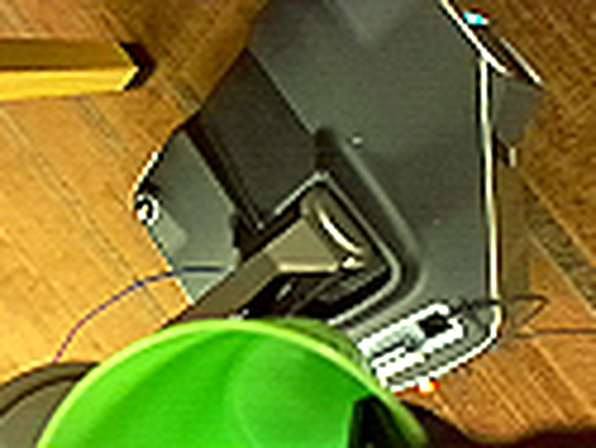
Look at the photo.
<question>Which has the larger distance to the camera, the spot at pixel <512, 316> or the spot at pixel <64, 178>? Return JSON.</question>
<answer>{"answer": "spot at pixel <64, 178>"}</answer>
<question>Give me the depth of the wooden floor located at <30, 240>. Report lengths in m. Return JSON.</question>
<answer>{"answer_m": 1.617}</answer>
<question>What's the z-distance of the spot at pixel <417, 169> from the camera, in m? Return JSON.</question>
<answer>{"answer_m": 0.524}</answer>
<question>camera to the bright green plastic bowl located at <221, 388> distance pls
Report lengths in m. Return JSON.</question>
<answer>{"answer_m": 0.180}</answer>
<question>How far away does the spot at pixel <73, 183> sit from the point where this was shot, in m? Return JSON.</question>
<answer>{"answer_m": 1.371}</answer>
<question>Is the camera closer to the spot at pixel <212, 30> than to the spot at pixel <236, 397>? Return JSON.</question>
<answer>{"answer": false}</answer>
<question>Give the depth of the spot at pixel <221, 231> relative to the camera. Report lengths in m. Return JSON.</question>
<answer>{"answer_m": 0.737}</answer>
